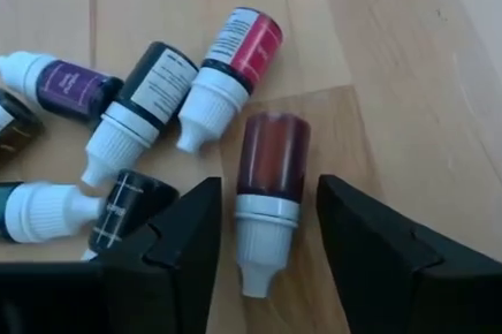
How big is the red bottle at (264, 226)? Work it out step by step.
Physical size ≈ 4.9 cm
Edges: (256, 298), (278, 113)
Size in the image = √((278 - 256)² + (298 - 113)²) = 186 px
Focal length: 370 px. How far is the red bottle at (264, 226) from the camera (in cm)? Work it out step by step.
Distance from the camera = focal length · physical size / size in the image = 370 · 4.9 / 186 = 9.7 cm
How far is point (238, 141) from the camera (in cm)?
12.0
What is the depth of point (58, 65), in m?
0.120
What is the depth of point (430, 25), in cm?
12.5
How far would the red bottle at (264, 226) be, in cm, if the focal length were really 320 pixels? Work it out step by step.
Distance from the camera = focal length · physical size / size in the image = 320 · 4.9 / 186 = 8.4 cm
